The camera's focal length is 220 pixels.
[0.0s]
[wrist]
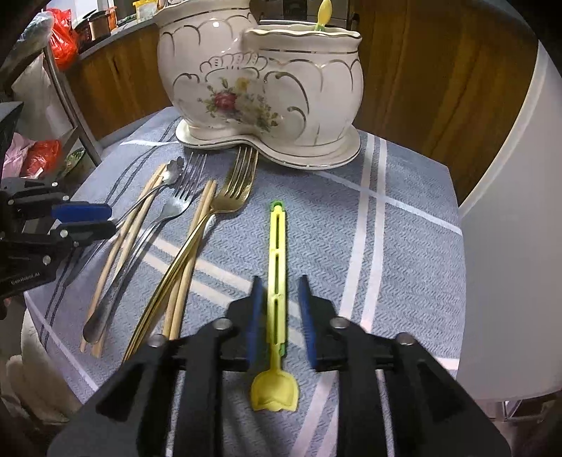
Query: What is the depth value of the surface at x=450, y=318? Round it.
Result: Depth: 11 centimetres.
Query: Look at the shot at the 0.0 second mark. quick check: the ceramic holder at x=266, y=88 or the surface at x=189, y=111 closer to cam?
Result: It looks like the ceramic holder at x=266, y=88 is nearer.
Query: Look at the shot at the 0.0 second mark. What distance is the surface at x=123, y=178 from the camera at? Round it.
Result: Maybe 19 centimetres.
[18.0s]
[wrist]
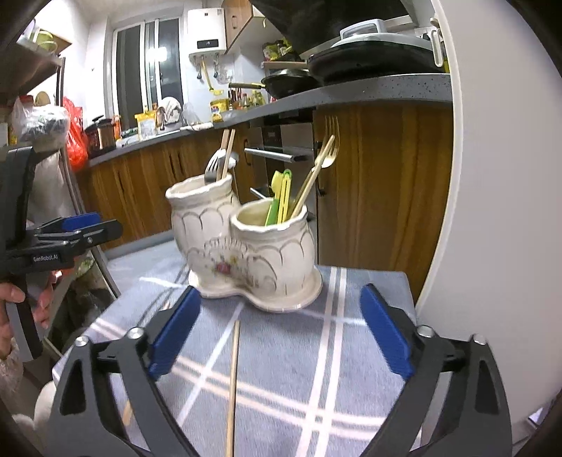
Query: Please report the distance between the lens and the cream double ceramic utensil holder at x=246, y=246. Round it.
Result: It's roughly 21 centimetres from the lens.
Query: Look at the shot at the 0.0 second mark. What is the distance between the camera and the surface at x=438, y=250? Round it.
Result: 14 centimetres from the camera.
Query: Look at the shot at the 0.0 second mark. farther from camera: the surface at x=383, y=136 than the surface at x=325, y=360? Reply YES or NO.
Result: YES
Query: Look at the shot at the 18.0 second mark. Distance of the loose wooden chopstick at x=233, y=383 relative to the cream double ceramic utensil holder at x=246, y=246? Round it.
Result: Roughly 14 centimetres.
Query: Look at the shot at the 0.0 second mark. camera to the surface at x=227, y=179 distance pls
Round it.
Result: The camera is 18 centimetres from the surface at x=227, y=179.
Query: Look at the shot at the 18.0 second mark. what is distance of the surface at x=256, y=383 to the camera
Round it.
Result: About 17 centimetres from the camera.
